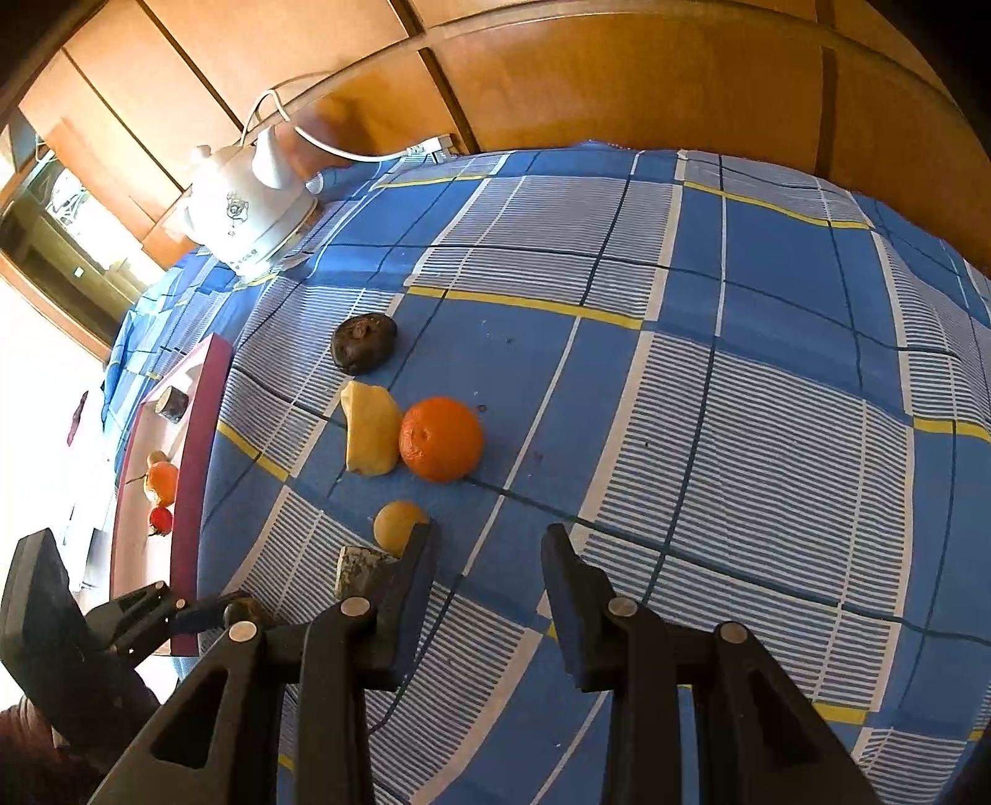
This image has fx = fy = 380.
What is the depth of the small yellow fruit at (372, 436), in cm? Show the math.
True size ≈ 4.6 cm
Opposite edges: (369, 385), (376, 475)
Size in the image = √((376 − 369)² + (475 − 385)²) = 90 px
Depth = focal length × true size ÷ size in the image = 380 × 4.6 ÷ 90 = 19.4 cm
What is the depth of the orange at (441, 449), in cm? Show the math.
True size ≈ 3.9 cm
Opposite edges: (441, 397), (441, 482)
Size in the image = 482 − 397 = 85 px
Depth = focal length × true size ÷ size in the image = 380 × 3.9 ÷ 85 = 17.4 cm
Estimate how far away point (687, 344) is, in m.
0.174
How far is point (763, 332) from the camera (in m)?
0.161
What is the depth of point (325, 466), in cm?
21.7
